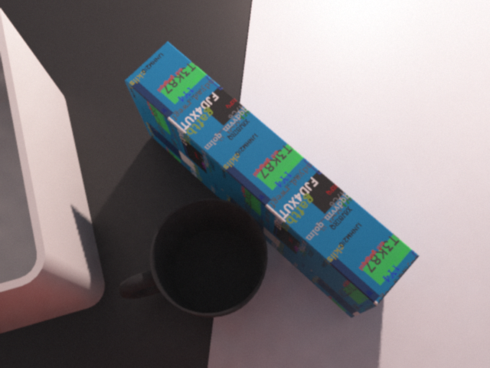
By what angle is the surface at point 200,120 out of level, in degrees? 0
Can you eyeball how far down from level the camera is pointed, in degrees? 73
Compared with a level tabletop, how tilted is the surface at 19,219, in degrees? 0
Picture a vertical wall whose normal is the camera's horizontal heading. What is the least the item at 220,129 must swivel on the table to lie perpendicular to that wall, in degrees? 44
